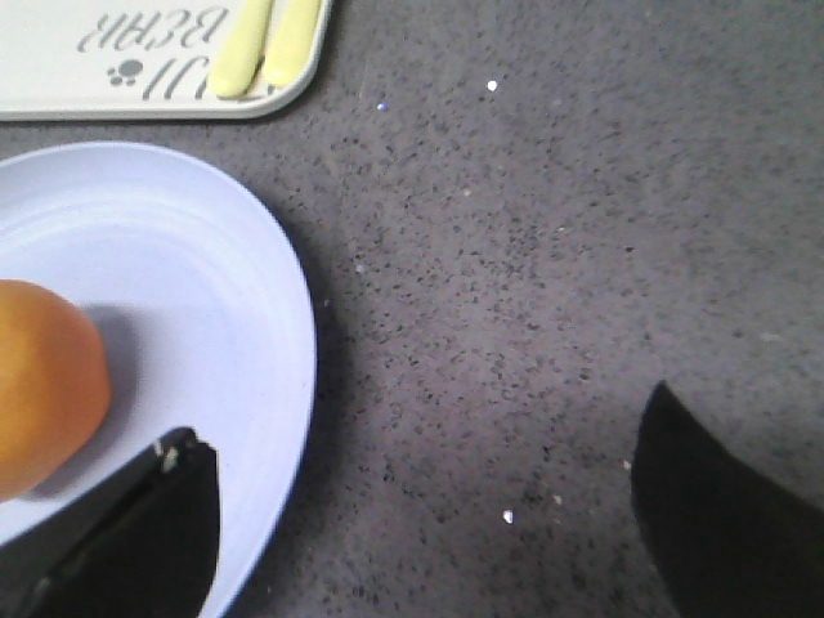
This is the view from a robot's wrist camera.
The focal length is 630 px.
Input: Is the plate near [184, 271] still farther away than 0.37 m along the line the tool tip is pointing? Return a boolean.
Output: False
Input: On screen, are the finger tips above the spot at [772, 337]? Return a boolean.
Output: False.
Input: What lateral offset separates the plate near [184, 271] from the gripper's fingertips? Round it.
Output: 10 cm to the left.
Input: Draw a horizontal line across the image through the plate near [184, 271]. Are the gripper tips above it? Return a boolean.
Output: False.
